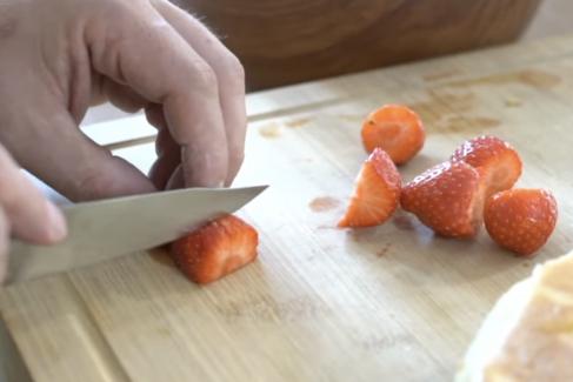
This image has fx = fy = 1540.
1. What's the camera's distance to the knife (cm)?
Approximately 57.9 cm.
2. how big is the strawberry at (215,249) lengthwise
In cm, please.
It's about 3.4 cm long.
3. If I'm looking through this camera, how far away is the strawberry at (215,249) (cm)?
I'd estimate 59.5 cm.
